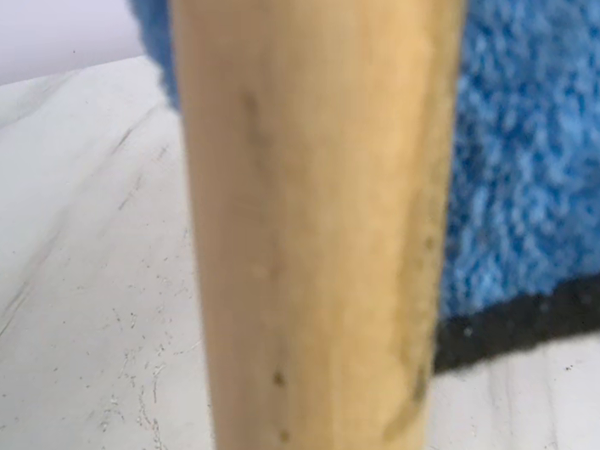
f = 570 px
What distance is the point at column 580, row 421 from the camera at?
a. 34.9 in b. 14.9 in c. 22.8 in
b. 14.9 in
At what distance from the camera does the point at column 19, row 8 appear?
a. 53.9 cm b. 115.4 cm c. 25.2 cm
a. 53.9 cm
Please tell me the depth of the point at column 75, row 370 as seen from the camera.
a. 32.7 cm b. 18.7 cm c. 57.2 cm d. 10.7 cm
a. 32.7 cm
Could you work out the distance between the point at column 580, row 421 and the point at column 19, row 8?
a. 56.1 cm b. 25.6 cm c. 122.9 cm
a. 56.1 cm
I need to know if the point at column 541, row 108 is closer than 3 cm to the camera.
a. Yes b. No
b. No
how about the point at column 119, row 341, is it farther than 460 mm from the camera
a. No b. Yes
a. No
